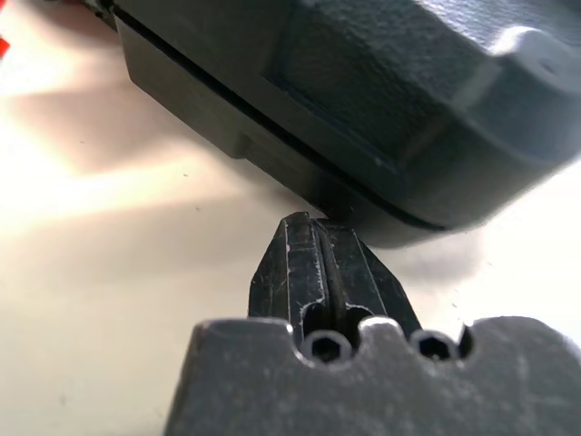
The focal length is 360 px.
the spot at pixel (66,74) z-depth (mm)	115
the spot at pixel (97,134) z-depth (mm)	110
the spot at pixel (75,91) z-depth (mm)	114
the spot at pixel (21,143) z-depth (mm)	104
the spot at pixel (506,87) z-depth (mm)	60
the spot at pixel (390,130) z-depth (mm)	66
